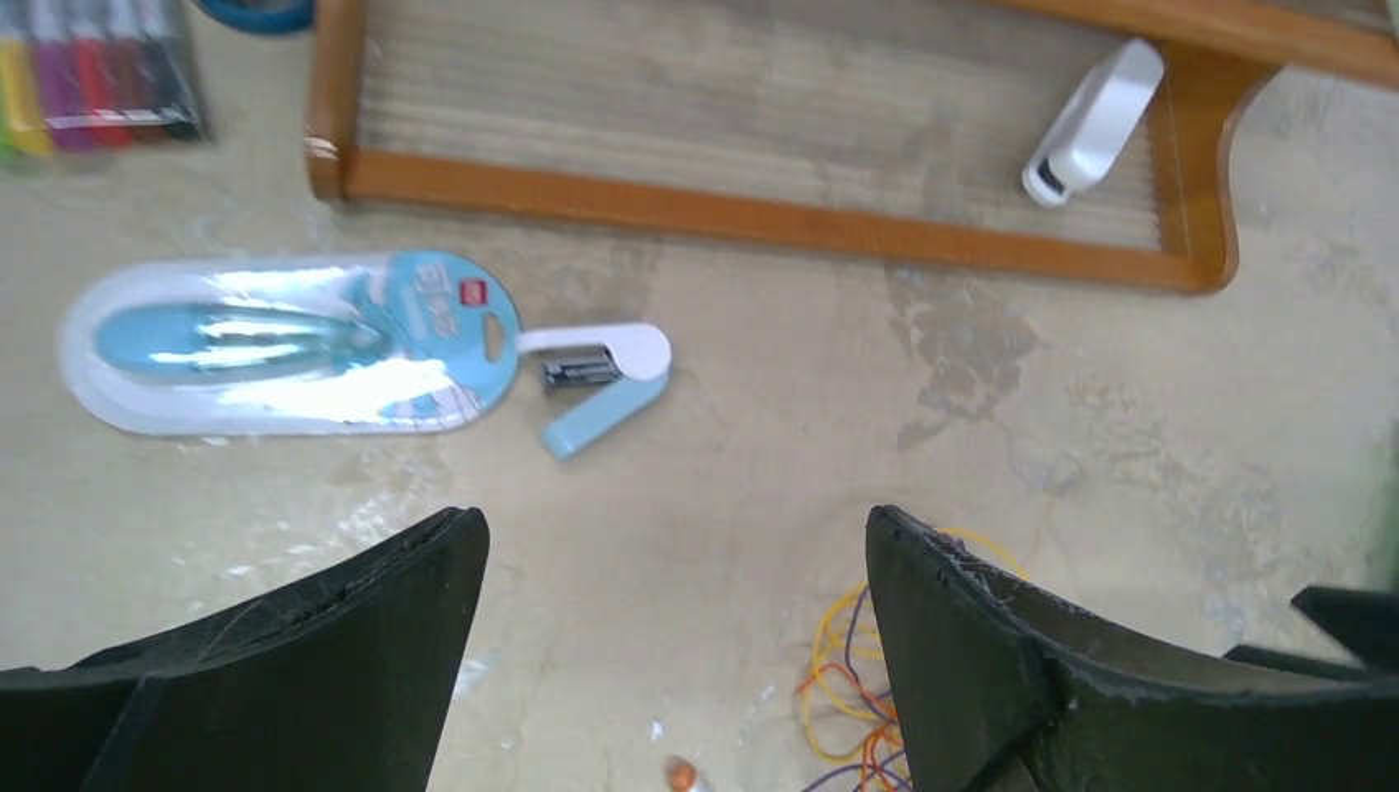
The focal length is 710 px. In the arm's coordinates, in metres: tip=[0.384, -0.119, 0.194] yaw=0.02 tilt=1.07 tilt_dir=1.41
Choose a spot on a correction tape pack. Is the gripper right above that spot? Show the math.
Correction tape pack: pixel (327, 345)
Spot straight below the gripper: (569, 539)
Gap right in the image: about -0.103 m
Gap up in the image: about 0.076 m
Image right, in the arm's axes = (cos(yaw), sin(yaw)) = (cos(0.02), sin(0.02)) = (1.000, 0.020)
Image up, in the arm's axes = (-sin(yaw), cos(yaw)) = (-0.020, 1.000)
Move = gap right * image right + gap up * image up = -0.103 * (1.000, 0.020) + 0.076 * (-0.020, 1.000) = (-0.105, 0.074) m
Target = tip + move = (0.384, -0.119) + (-0.105, 0.074) = (0.279, -0.045) m
Distance to move = sqrt((-0.105)^2 + 0.074^2) = 0.128 m
Lined up (within 0.02 m)? 0.128 >= 0.02, so no
